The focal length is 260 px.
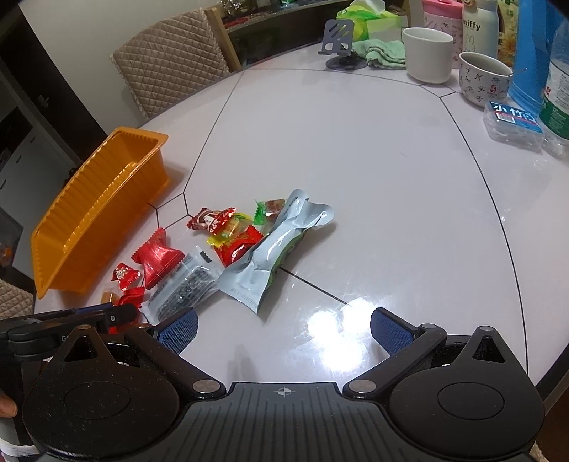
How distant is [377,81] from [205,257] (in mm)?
383

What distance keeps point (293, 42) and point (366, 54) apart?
1.04 metres

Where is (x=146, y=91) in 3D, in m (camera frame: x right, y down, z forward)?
(-0.591, -0.668, 0.892)

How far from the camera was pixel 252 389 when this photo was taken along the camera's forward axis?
0.189 ft

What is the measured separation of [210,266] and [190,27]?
3.591 ft

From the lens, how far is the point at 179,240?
291 millimetres

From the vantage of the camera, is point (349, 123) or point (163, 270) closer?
point (163, 270)

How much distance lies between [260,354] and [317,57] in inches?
22.29

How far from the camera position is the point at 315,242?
242 mm

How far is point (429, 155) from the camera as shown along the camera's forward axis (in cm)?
25.8

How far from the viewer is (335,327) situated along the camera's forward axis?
0.655 feet

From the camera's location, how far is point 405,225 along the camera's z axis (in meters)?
0.23

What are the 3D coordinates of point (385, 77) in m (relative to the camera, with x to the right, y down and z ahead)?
(0.173, -0.288, 0.364)

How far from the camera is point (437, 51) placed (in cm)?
26.7

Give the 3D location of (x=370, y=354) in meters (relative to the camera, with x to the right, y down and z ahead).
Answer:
(0.065, 0.081, 0.182)

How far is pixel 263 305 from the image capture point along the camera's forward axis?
0.23 meters

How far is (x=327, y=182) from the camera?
27.5 centimetres

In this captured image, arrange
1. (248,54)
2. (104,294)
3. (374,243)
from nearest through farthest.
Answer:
(374,243), (104,294), (248,54)

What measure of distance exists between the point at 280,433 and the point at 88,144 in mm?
3425

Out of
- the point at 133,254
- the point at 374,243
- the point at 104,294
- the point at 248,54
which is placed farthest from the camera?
the point at 248,54

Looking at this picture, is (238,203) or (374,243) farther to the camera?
(238,203)

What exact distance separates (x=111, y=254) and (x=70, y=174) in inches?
118.29

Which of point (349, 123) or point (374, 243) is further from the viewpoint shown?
point (349, 123)
